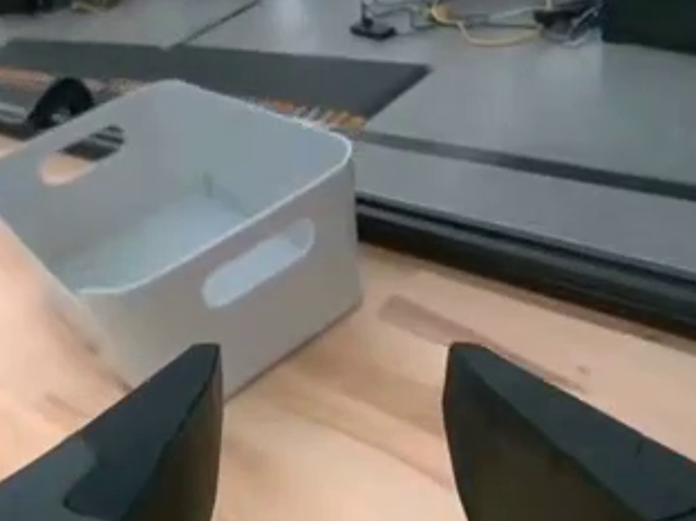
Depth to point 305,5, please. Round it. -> From the lens, point 305,5 is about 3.7 metres away.
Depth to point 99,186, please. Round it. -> From the lens, point 99,186 is about 0.4 metres away.
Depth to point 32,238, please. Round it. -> From the lens, point 32,238 is about 0.4 metres away.
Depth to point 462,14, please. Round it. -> From the lens, point 462,14 is about 3.2 metres away.
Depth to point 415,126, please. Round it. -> From the lens, point 415,126 is about 2.4 metres away.
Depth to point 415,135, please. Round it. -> From the lens, point 415,135 is about 2.4 metres away.
